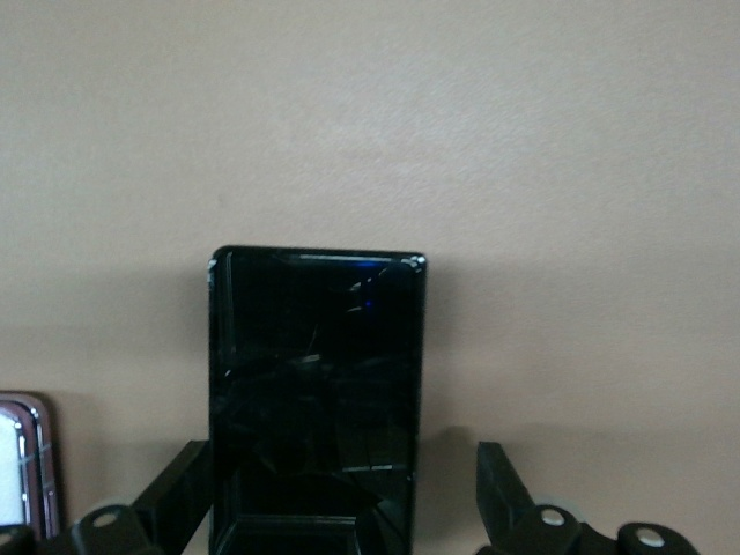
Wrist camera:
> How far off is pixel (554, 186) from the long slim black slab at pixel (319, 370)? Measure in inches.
Just about 3.9 inches.
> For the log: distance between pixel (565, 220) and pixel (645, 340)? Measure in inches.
About 2.1 inches, straight-line.
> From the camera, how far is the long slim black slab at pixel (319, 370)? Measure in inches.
Looks like 5.7 inches.
